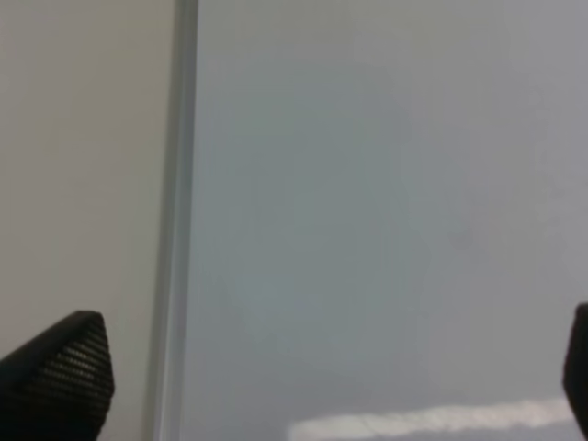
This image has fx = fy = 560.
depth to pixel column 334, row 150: 46.8 cm
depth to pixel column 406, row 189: 44.6 cm
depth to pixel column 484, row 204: 43.4 cm
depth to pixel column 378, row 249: 42.6 cm
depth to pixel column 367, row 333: 39.9 cm
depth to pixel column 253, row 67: 51.5 cm
